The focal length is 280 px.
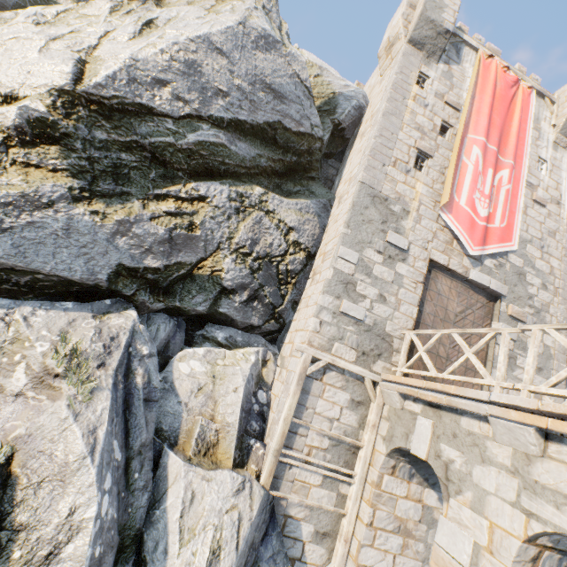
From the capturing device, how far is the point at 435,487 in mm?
6910

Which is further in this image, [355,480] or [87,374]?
[355,480]

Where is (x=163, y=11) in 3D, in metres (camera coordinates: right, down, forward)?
(-3.80, -8.61, 8.98)

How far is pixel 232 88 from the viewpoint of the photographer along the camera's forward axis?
328 inches

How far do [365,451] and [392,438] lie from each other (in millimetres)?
808

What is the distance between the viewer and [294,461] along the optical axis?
6.57 meters

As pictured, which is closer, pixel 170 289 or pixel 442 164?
pixel 170 289

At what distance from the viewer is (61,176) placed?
6.21 metres

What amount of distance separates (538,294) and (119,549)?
13.3 metres

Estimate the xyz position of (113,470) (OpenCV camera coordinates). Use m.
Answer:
(-2.77, 3.06, 4.63)

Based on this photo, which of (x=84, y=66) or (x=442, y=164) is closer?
(x=84, y=66)

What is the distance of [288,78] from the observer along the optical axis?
32.1 feet

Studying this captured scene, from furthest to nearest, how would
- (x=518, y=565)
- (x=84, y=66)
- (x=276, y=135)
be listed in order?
1. (x=276, y=135)
2. (x=84, y=66)
3. (x=518, y=565)

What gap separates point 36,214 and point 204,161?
415 centimetres

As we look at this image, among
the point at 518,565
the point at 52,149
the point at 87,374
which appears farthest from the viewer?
the point at 52,149

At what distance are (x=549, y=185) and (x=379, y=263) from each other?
8.89m

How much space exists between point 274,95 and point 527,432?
1056 centimetres

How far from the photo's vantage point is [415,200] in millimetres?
9234

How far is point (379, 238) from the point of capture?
28.1 ft

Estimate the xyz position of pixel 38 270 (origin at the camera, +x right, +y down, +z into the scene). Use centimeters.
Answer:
(-496, -26, 574)

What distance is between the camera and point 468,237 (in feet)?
30.3

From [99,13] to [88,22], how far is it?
787 millimetres

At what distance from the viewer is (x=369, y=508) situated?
6.40 meters
